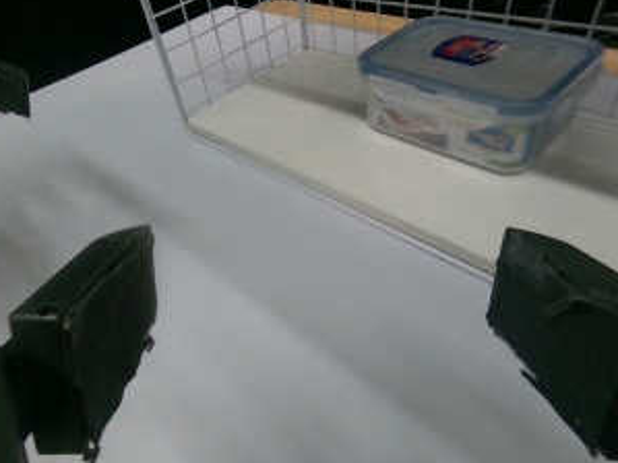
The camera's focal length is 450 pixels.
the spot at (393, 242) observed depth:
26.4 cm.
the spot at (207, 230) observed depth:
28.8 cm.
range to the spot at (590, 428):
7.5 cm.
